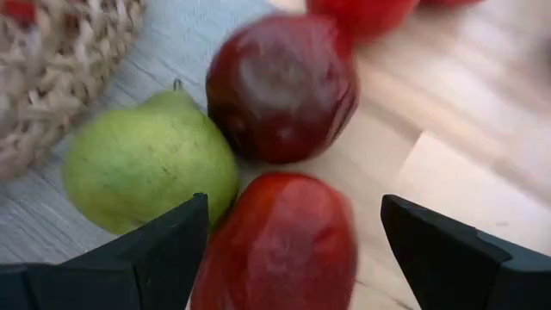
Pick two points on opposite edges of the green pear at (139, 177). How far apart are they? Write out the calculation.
Real size ≈ 7.5 cm
Edge pixels: (76, 206), (225, 140)
Size in pixels = √((225 - 76)² + (206 - 140)²) = 163 px
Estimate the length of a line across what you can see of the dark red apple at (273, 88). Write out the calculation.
Real size ≈ 7.6 cm
Edge pixels: (207, 94), (356, 82)
Size in pixels = √((356 - 207)² + (94 - 82)²) = 149 px
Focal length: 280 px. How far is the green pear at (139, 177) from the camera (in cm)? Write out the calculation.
Depth = focal length · real size / size in pixels = 280 · 7.5 / 163 = 12.9 cm
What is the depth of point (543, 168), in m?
0.185
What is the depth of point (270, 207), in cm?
11.6
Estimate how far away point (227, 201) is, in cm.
13.6
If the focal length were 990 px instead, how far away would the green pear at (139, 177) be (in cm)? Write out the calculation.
Depth = focal length · real size / size in pixels = 990 · 7.5 / 163 = 45.6 cm
